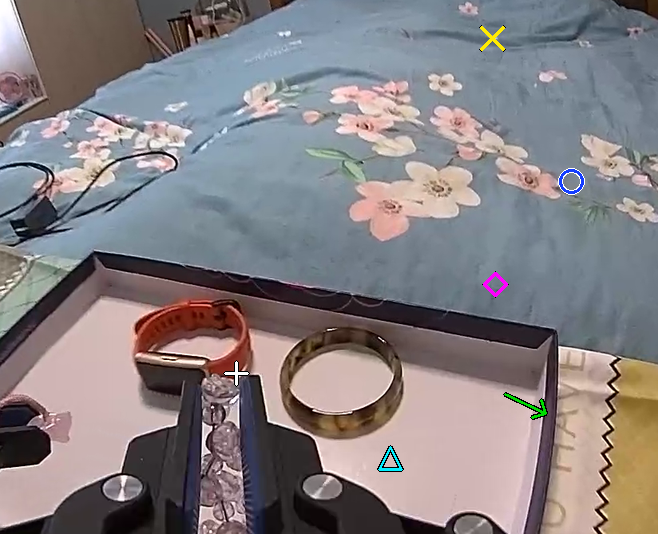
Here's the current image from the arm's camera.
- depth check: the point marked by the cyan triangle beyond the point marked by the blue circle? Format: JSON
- {"estimate": false}
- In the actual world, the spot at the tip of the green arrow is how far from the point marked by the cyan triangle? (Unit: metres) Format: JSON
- {"estimate_m": 0.074}
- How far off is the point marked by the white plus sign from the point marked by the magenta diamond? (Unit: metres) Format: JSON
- {"estimate_m": 0.252}
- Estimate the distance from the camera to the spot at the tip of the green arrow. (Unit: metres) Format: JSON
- {"estimate_m": 0.200}
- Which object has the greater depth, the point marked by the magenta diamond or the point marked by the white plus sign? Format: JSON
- {"estimate": "point marked by the magenta diamond"}
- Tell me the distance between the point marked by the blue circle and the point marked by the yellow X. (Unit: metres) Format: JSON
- {"estimate_m": 0.751}
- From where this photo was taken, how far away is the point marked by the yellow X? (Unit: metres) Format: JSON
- {"estimate_m": 1.131}
